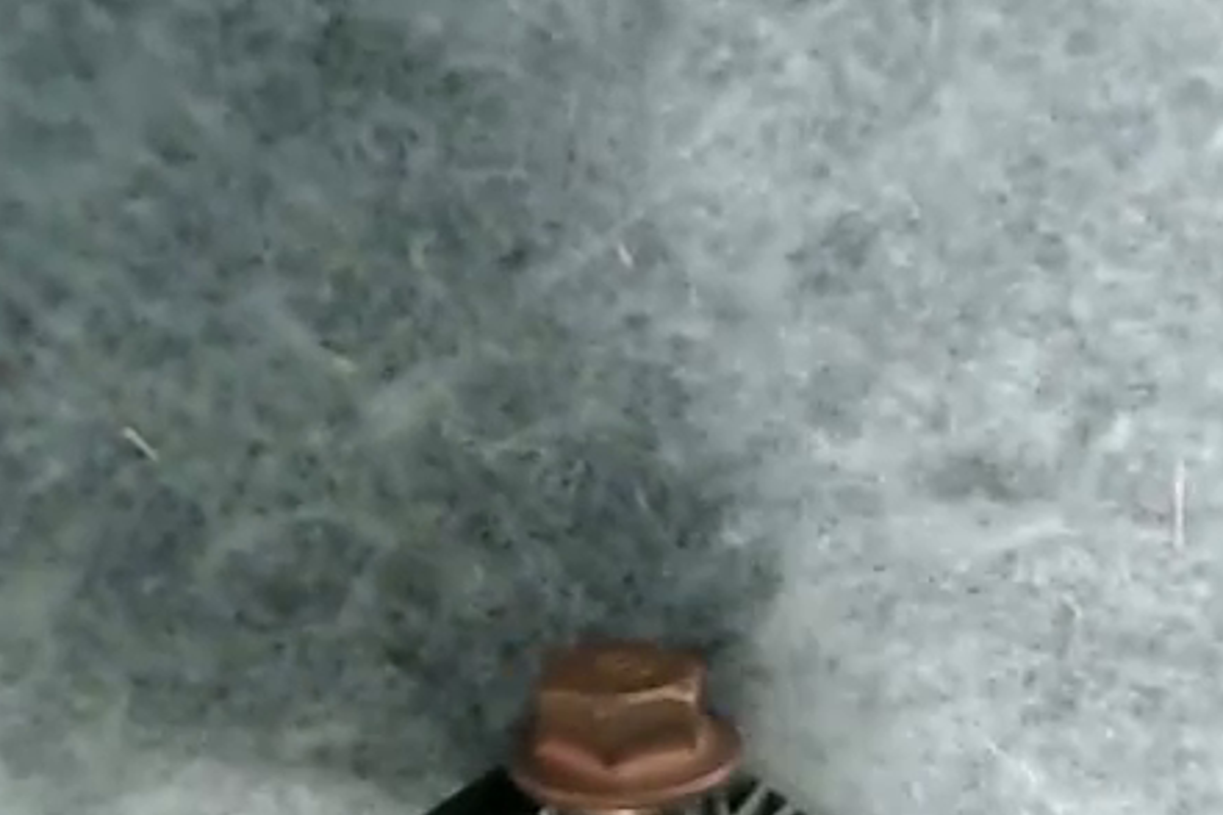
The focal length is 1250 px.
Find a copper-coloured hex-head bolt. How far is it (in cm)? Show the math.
Pixel: (622, 733)
Endpoints: (528, 726), (730, 726)
Apparent size = 730 - 528 = 202 px
True size ≈ 1.8 cm
Distance from the camera = focal length · true size / apparent size = 1250 · 1.8 / 202 = 11.1 cm
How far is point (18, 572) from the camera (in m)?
0.112
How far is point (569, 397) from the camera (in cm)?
11.4
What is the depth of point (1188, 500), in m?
0.123
